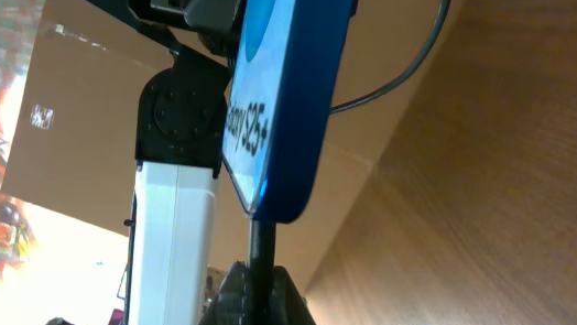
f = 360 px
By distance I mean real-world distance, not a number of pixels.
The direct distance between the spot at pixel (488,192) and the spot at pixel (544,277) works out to fourteen centimetres.
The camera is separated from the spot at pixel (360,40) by seventy-five centimetres.
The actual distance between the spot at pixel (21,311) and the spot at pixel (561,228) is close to three hundred eleven centimetres.
